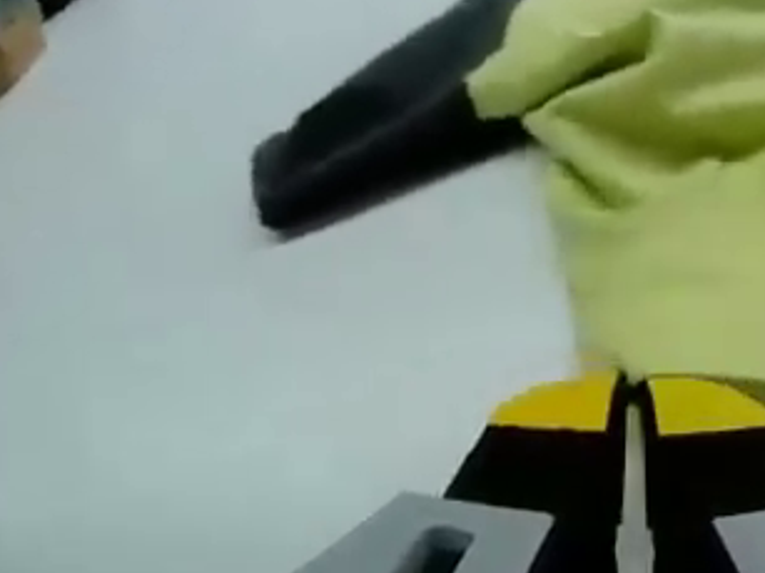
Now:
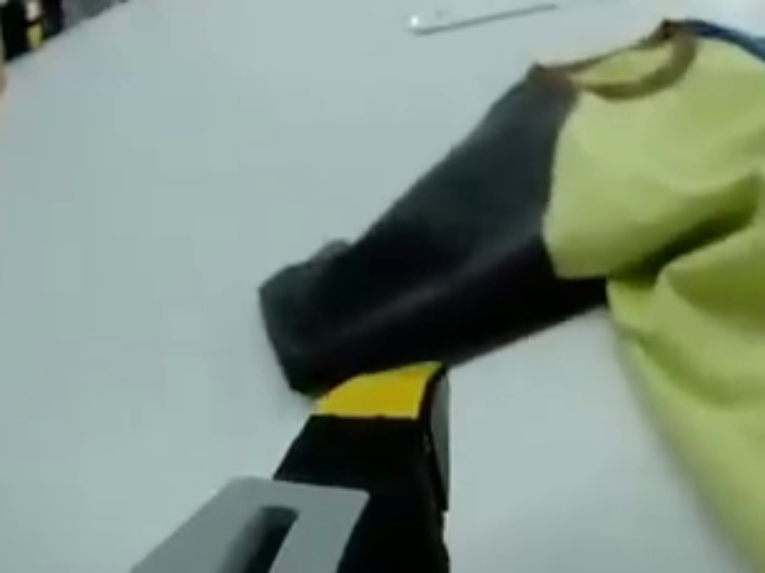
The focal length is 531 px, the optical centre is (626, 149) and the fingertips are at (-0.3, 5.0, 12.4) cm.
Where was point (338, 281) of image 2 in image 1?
[300, 135]
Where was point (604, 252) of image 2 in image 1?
[518, 96]
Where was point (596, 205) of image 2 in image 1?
[523, 59]
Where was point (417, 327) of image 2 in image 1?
[363, 167]
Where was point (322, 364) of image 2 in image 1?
[288, 202]
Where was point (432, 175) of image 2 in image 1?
[393, 47]
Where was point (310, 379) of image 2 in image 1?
[281, 217]
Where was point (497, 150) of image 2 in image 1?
[450, 23]
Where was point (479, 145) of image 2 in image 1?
[440, 20]
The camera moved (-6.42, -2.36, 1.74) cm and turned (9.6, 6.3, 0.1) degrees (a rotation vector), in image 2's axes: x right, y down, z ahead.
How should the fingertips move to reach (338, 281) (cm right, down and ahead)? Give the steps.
Match in image 1: (300, 135)
Lens distortion: too large to triangulate
Estimated depth: about 18.5 cm
Right of the camera: about -11.6 cm
Down from the camera: about 5.3 cm
From the fingertips = (right, down, depth) - fingertips = (-11.6, 5.3, 18.5) - (-0.3, 5.0, 12.4) = (-11.3, 0.3, 6.1) cm
Would the fingertips close on that exact spot? no
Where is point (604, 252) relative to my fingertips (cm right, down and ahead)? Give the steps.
Match in image 1: (518, 96)
Lens distortion: small
Without the rotation = (518, 96) rotated by (-9.6, -6.3, -0.1) degrees = (456, 185)
Disparity in x = 456 - 604 = -148 px
Pixels from centre = 456 - 626 = -170 px
Depth = (focal length * move right - pixels from centre * move ahead) / disparity = (531 * (-6.42) - (-170) * 1.74) / (-148) = (-3409.02 - (-295.8)) / (-148) = -3113.22 / (-148) = 21.0 cm
Right of the camera = (x - centre x) * depth / focal length = (604 - 626) * 21.0 / 531 = -0.9 cm
Down from the camera = (y - centre y) * depth / focal length = (252 - 149) * 21.0 / 531 = 4.1 cm
From the fingertips = (right, down, depth) - fingertips = (-0.9, 4.1, 21.0) - (-0.3, 5.0, 12.4) = (-0.6, -0.9, 8.6) cm
Would the fingertips close on that exact spot? no
